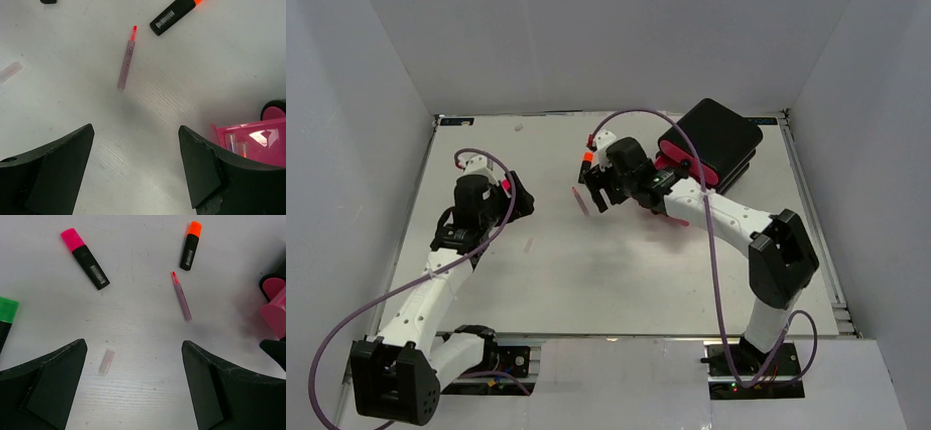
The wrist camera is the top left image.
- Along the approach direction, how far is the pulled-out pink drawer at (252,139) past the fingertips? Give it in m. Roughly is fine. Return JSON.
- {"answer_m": 0.03}
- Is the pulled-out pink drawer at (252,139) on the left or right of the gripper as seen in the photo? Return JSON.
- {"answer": "right"}
